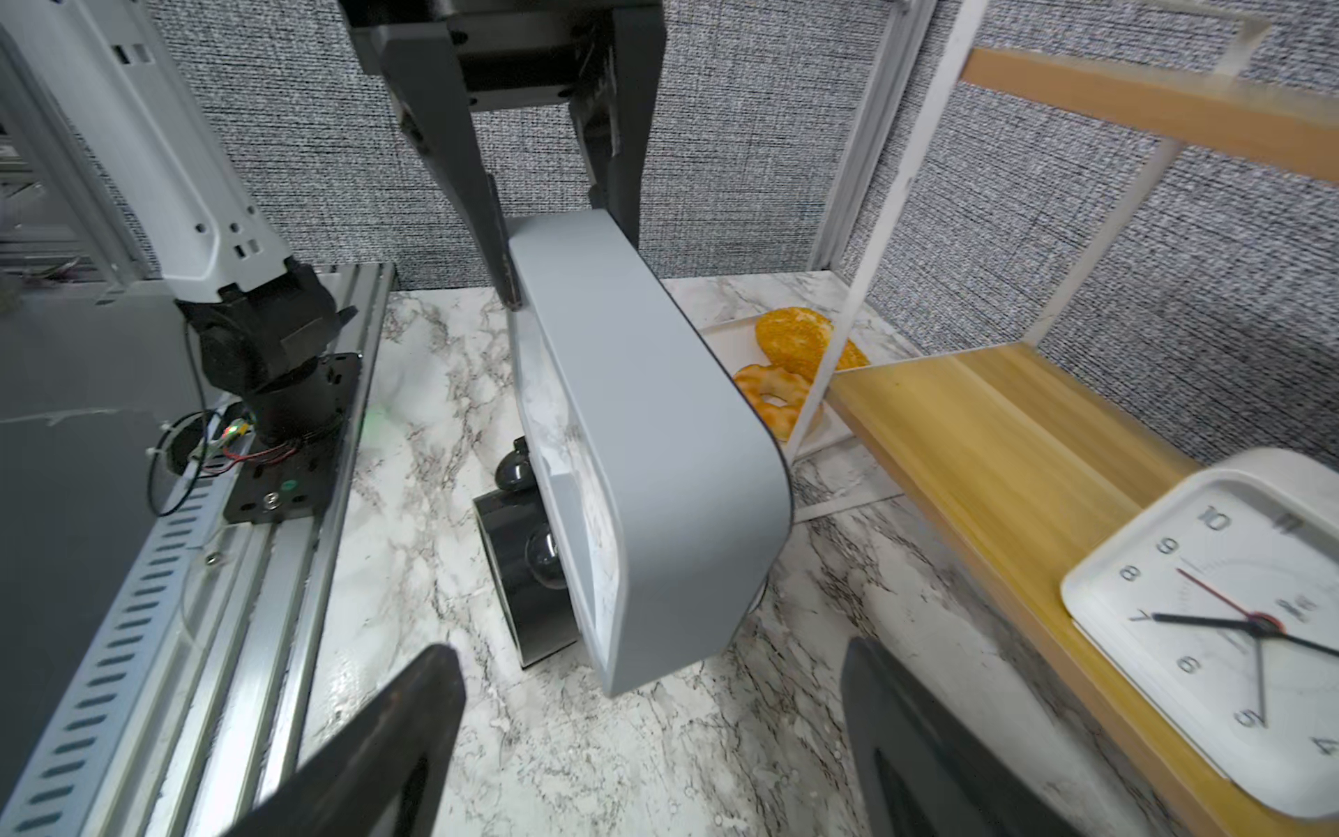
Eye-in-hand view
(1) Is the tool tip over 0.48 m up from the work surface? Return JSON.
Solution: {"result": false}
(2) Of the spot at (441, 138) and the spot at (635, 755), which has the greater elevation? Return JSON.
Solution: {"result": "spot at (441, 138)"}
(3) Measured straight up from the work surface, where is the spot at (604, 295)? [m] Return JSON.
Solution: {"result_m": 0.281}
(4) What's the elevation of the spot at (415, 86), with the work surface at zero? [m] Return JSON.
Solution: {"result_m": 0.318}
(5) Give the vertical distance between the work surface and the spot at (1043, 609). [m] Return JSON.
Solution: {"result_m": 0.165}
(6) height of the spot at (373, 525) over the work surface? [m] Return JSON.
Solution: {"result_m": 0.000}
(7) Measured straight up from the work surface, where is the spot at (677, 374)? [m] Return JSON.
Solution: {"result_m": 0.280}
